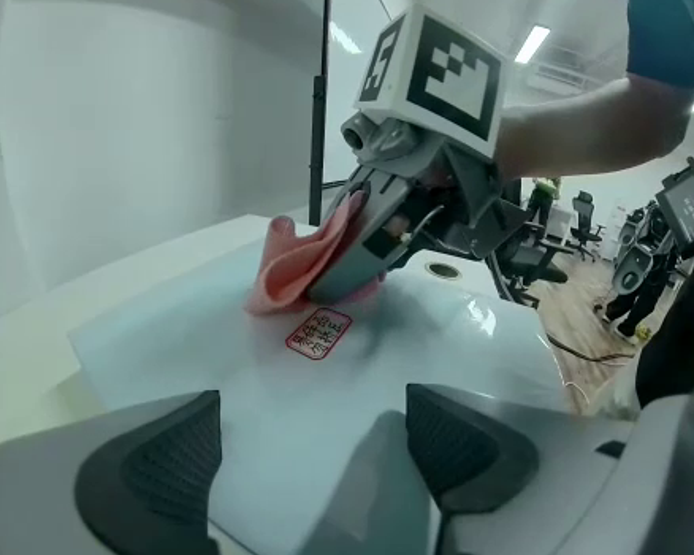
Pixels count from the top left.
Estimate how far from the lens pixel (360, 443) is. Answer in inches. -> 3.4 in
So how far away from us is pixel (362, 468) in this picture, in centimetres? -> 7.7 cm
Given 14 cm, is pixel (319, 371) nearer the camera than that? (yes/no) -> yes
